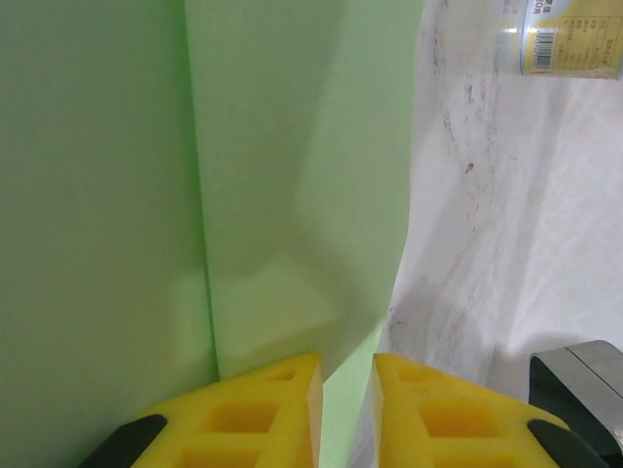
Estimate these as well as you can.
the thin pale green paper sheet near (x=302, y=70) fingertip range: 6 cm
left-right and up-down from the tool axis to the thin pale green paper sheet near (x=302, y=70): 1 cm left; 6 cm up
